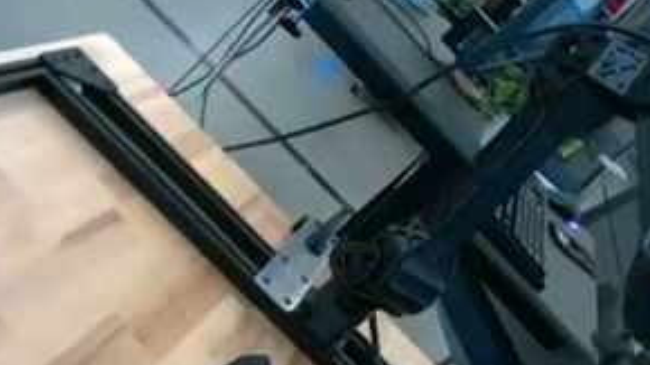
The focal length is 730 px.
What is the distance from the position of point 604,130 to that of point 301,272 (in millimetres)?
347

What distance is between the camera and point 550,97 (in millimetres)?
616

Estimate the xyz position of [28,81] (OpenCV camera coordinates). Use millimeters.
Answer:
(-276, -92, 720)

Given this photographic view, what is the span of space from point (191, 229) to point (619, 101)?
0.42 meters

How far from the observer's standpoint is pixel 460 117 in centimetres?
117.7

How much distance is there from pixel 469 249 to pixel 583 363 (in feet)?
0.92

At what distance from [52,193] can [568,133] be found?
1.468 ft

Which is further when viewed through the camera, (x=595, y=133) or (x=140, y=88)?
(x=140, y=88)

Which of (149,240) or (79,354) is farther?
(149,240)

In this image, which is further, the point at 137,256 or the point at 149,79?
the point at 149,79

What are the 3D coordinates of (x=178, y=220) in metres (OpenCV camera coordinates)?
(-0.143, 0.039, 0.735)

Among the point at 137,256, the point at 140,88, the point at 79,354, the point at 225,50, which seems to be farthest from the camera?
the point at 225,50

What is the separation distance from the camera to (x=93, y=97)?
767mm

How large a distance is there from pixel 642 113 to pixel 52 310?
47.4 cm

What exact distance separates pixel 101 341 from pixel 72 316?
0.095ft

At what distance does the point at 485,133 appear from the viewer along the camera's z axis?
3.866 feet

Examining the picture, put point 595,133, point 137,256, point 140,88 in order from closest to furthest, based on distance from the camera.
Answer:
point 595,133
point 137,256
point 140,88

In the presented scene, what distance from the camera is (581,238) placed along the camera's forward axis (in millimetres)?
1569

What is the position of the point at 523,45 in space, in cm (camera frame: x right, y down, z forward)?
(30.4, -20.7, 111.0)

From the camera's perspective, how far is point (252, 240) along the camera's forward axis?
30.56 inches

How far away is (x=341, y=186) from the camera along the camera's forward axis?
316.5 centimetres

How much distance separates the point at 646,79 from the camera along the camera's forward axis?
0.56 meters

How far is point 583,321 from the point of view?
4.015 feet
